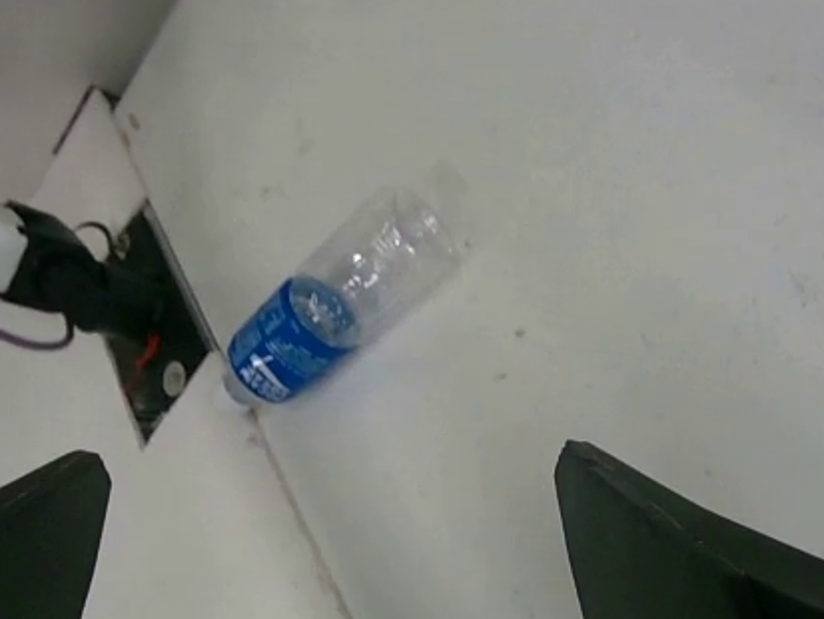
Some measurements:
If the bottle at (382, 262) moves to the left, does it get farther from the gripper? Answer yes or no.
no

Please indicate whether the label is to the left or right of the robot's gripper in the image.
left

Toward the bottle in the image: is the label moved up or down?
up

